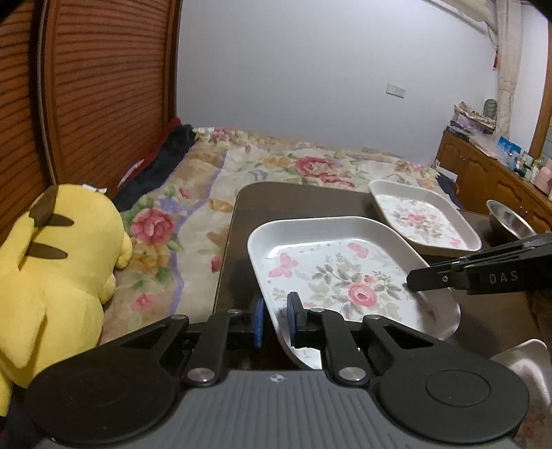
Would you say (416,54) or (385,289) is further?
(416,54)

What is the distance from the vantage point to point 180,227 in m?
0.60

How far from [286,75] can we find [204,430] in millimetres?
2078

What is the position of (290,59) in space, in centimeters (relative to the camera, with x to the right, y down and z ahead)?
(8.8, -136.0, 158.5)

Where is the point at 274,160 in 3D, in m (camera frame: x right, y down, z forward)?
(-0.018, -0.351, 1.098)

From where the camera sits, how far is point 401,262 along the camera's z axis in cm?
20.8

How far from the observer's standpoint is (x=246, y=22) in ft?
4.56

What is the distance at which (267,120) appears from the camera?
1890mm

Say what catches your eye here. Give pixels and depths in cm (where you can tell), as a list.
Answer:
- yellow plush toy (58, 262)
- metal bowl (510, 221)
- flowered bedspread (293, 162): 110.8 cm
- slatted wooden panel (103, 86): 48.2 cm

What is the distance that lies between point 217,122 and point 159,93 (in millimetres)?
1094

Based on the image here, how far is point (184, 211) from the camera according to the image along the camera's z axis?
2.161 feet

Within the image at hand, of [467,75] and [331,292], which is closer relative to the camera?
[331,292]

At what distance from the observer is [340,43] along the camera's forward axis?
4.873 feet

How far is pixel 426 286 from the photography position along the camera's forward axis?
0.576 ft

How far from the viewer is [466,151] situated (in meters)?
1.56

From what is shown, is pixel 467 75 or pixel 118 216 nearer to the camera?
pixel 118 216

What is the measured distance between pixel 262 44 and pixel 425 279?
2.01 meters

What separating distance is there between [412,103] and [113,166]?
7.175 ft
